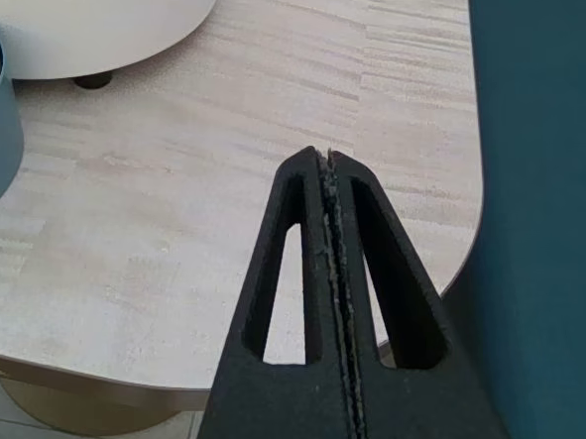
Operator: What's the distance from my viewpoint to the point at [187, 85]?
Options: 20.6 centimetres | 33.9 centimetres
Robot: 33.9 centimetres
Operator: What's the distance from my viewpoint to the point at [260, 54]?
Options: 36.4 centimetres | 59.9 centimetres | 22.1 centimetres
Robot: 36.4 centimetres
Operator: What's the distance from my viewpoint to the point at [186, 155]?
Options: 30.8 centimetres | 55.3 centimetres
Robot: 30.8 centimetres
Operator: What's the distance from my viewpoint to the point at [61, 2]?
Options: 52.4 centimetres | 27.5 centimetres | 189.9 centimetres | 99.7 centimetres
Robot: 27.5 centimetres
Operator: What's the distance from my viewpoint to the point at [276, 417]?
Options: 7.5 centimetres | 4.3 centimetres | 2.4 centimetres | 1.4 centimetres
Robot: 7.5 centimetres
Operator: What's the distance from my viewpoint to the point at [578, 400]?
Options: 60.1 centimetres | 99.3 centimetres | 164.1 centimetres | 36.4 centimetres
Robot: 60.1 centimetres
